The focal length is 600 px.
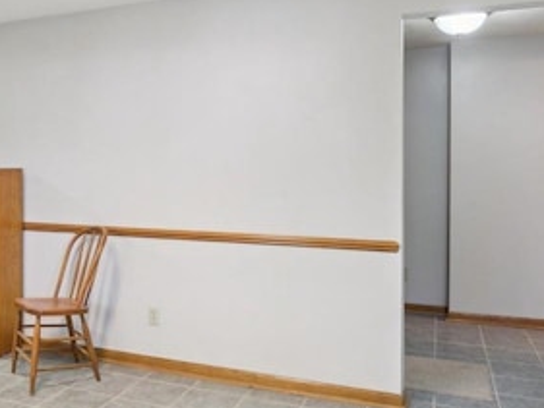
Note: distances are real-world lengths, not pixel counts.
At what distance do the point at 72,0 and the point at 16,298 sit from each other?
2022 mm

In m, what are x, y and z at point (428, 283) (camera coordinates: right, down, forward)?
(1.31, 0.69, 5.67)

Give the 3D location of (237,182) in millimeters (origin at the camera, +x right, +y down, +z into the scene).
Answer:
(-225, -127, 3596)

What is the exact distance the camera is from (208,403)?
131 inches

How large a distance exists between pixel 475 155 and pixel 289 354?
2.70m

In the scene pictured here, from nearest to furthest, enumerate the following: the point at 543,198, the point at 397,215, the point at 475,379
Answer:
the point at 397,215, the point at 475,379, the point at 543,198

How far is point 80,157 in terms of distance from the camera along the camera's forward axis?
391cm

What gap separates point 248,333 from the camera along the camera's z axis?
11.9 ft

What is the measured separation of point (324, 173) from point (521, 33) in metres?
2.67

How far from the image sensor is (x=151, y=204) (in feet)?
12.4

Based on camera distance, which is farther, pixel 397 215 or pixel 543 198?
pixel 543 198

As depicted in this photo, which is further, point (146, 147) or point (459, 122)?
point (459, 122)

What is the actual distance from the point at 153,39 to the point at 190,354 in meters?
2.00

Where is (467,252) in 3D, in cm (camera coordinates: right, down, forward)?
(156, 39, 544)

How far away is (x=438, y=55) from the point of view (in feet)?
18.2

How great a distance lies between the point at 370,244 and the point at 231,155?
3.05 ft

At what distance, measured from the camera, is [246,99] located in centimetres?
355

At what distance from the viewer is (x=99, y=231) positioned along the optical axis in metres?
3.82

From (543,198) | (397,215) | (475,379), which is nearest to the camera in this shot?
(397,215)

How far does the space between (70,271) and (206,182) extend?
1184 mm

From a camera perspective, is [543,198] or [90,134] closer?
[90,134]

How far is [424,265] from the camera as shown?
18.6 feet

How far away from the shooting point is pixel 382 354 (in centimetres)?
344
